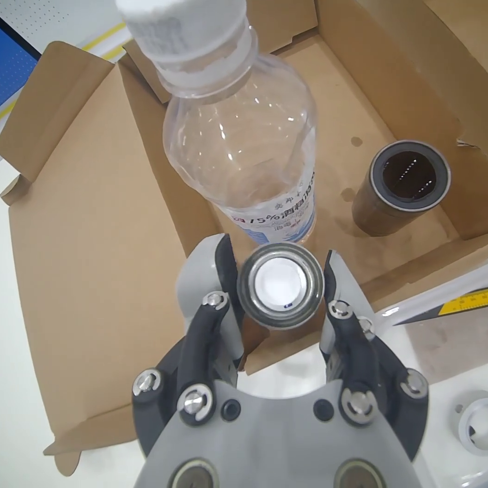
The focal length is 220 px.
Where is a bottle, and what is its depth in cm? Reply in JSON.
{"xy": [241, 117], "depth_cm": 7.1}
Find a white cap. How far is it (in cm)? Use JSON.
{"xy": [175, 33], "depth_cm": 4.5}
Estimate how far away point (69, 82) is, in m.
0.203
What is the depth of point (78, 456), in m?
0.189
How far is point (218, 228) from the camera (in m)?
0.226
